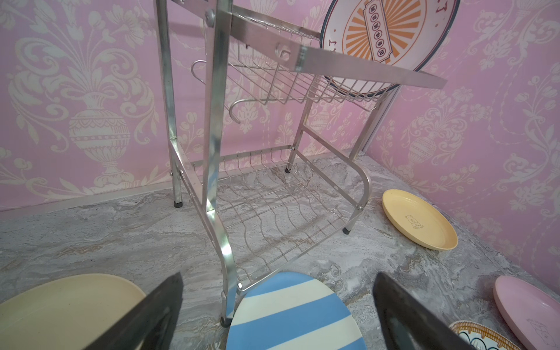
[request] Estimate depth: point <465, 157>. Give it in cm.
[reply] 63.8
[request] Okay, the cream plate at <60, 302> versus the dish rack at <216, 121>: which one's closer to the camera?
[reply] dish rack
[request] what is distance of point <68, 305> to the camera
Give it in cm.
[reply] 24.3
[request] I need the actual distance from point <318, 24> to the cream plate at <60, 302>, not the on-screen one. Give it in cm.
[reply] 62.9
